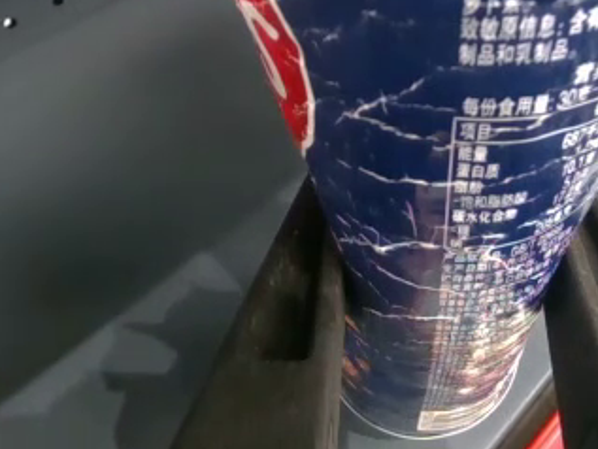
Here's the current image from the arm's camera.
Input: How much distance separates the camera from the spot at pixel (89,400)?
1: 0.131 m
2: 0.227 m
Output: 2
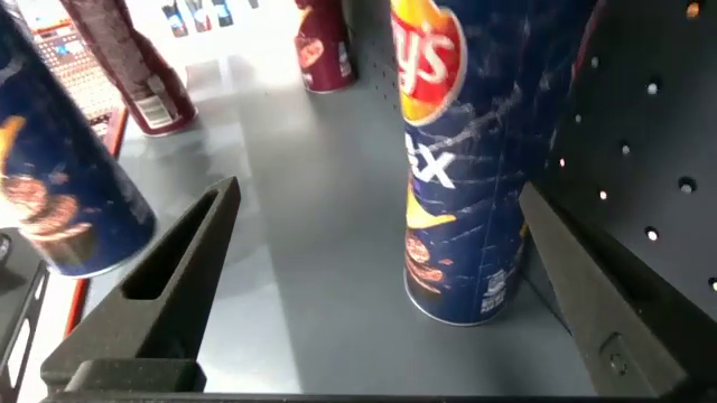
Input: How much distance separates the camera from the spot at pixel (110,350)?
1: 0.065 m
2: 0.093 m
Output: 1
